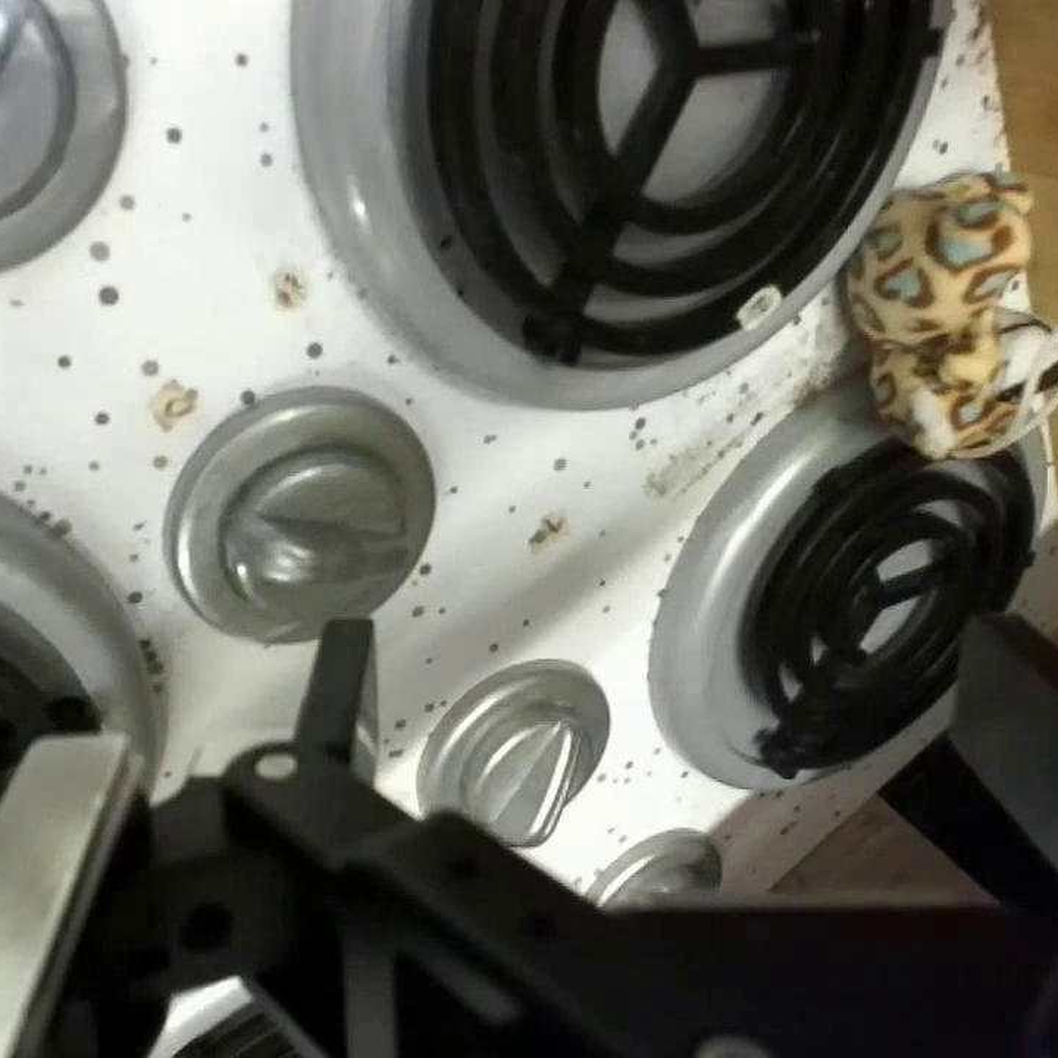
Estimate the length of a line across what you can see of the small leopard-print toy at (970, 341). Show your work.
Actual span ≈ 6.0 cm
Edge pixels: (909, 190), (1012, 445)
Span in the image = sqrt((1012 - 909)^2 + (445 - 190)^2) = 275 px
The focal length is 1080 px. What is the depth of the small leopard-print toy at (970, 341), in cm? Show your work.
Depth = focal length * actual span / span in the image = 1080 * 6.0 / 275 = 23.6 cm
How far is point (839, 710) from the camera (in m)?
0.30
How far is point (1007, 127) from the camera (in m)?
0.24
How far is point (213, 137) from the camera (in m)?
0.16
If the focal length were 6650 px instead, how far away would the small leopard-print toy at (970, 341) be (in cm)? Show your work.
Depth = focal length * actual span / span in the image = 6650 * 6.0 / 275 = 145.1 cm
